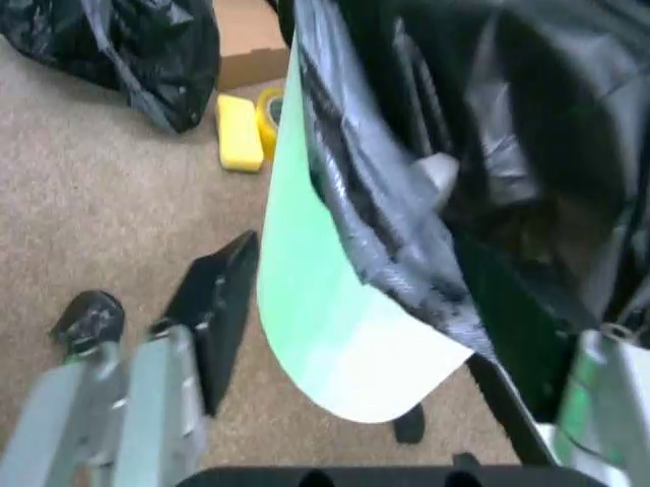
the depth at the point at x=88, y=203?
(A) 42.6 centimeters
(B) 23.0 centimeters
A
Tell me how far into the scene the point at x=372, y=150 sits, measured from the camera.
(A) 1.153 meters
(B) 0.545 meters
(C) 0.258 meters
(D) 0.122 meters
D
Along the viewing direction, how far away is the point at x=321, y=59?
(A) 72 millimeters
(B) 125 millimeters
B
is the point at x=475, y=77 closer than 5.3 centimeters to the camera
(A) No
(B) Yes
A
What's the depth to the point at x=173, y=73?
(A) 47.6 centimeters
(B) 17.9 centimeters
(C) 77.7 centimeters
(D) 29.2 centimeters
A
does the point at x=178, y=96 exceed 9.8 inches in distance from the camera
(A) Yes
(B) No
A
